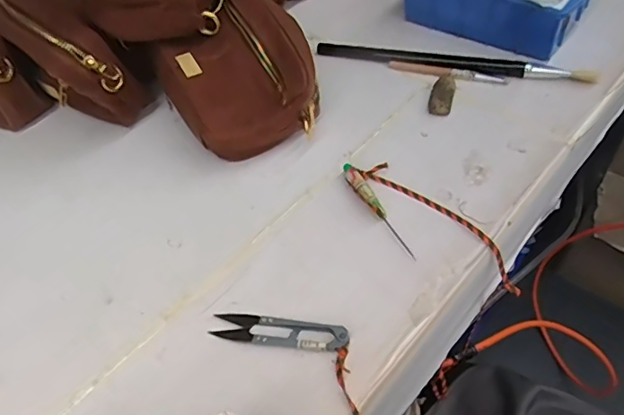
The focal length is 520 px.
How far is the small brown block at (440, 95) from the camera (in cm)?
53.3
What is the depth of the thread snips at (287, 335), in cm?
38.0
